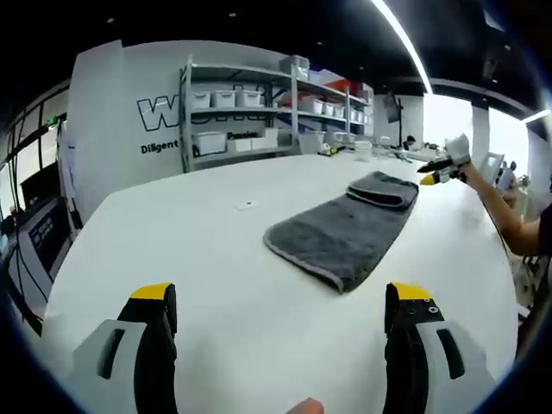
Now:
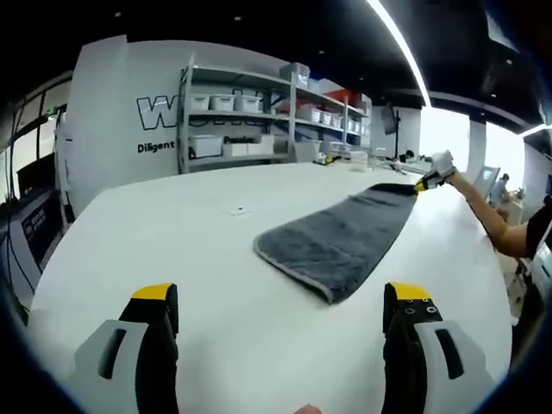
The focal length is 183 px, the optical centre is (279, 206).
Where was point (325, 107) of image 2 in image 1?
[327, 98]
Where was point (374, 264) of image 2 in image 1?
[383, 253]
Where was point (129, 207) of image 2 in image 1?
[138, 208]
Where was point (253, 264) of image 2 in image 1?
[264, 257]
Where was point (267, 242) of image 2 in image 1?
[277, 235]
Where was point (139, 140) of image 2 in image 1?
[142, 141]
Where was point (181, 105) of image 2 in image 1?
[182, 104]
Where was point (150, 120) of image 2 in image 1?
[152, 121]
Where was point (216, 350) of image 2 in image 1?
[233, 343]
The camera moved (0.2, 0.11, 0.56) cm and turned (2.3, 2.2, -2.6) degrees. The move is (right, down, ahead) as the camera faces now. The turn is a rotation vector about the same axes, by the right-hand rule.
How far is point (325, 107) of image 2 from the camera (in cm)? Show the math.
Same point in image 1: (327, 98)
Lens distortion: too large to triangulate
Depth ≈ 372.7 cm
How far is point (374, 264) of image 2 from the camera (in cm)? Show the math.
Same point in image 1: (383, 253)
Lens distortion: too large to triangulate
Depth ≈ 22.0 cm
